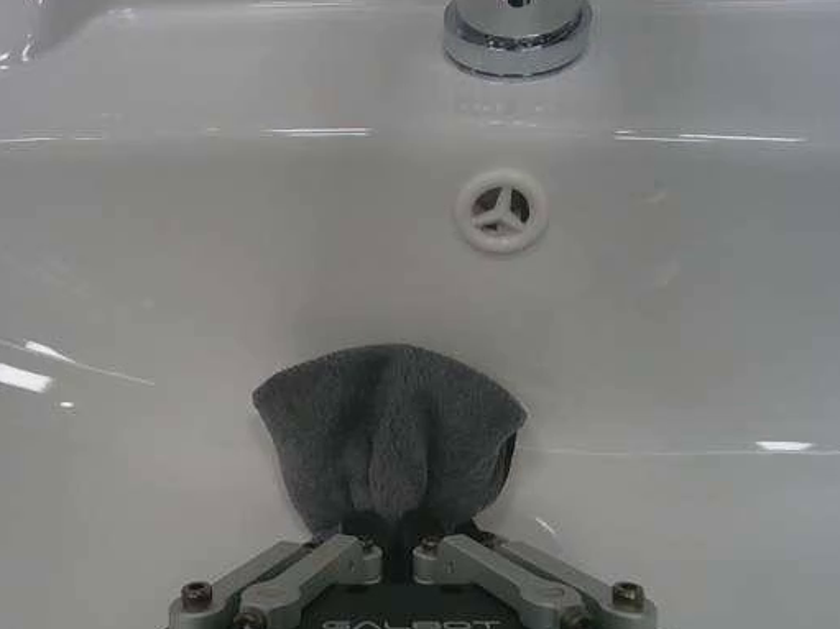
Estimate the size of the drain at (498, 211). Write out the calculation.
True span ≈ 2.9 cm
Opposite edges: (454, 211), (546, 211)
Span in the image = 546 - 454 = 92 px
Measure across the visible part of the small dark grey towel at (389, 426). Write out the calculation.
True span ≈ 5.3 cm
Opposite edges: (388, 345), (392, 524)
Span in the image = √((392 - 388)² + (524 - 345)²) = 179 px
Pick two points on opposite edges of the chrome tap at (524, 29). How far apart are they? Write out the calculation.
True span ≈ 4.6 cm
Opposite edges: (446, 29), (587, 29)
Span in the image = 587 - 446 = 141 px
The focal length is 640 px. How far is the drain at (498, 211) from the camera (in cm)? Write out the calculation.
Depth = focal length × true span / span in the image = 640 × 2.9 / 92 = 20.2 cm
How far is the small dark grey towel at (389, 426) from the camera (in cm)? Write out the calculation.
Depth = focal length × true span / span in the image = 640 × 5.3 / 179 = 18.9 cm
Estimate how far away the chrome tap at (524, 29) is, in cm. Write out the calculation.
Depth = focal length × true span / span in the image = 640 × 4.6 / 141 = 20.9 cm
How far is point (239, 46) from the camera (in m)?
0.245
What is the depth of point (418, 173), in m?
0.204
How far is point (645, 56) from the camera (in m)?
0.214
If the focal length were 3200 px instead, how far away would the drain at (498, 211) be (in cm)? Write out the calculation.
Depth = focal length × true span / span in the image = 3200 × 2.9 / 92 = 100.9 cm
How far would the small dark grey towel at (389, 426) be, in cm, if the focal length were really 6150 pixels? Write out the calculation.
Depth = focal length × true span / span in the image = 6150 × 5.3 / 179 = 182.1 cm
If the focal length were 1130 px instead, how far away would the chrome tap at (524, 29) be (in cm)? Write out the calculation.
Depth = focal length × true span / span in the image = 1130 × 4.6 / 141 = 36.9 cm
